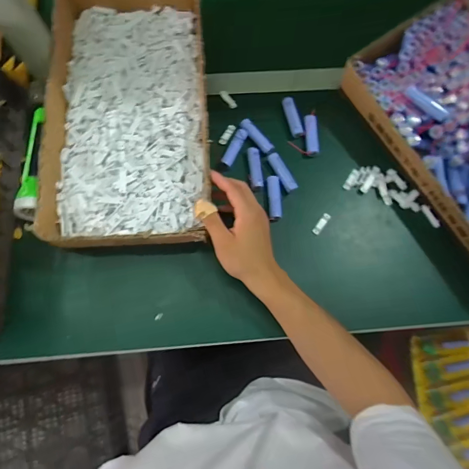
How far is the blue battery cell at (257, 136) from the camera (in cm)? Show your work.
Endpoints: (242, 119), (271, 152)
True size ≈ 6.7 cm
Apparent size = √((271 - 242)² + (152 - 119)²) = 44 px
Focal length ≈ 340 px
Distance = focal length × true size / apparent size = 340 × 6.7 / 44 = 51.8 cm
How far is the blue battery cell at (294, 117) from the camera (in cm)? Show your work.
Endpoints: (286, 96), (299, 137)
True size ≈ 6.8 cm
Apparent size = √((299 - 286)² + (137 - 96)²) = 43 px
Distance = focal length × true size / apparent size = 340 × 6.8 / 43 = 53.8 cm
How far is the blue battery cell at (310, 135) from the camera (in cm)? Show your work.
Endpoints: (310, 114), (313, 155)
True size ≈ 6.6 cm
Apparent size = √((313 - 310)² + (155 - 114)²) = 41 px
Distance = focal length × true size / apparent size = 340 × 6.6 / 41 = 54.7 cm
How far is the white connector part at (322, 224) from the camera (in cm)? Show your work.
Endpoints: (328, 214), (314, 234)
True size ≈ 3.8 cm
Apparent size = √((328 - 314)² + (234 - 214)²) = 24 px
Distance = focal length × true size / apparent size = 340 × 3.8 / 24 = 53.8 cm
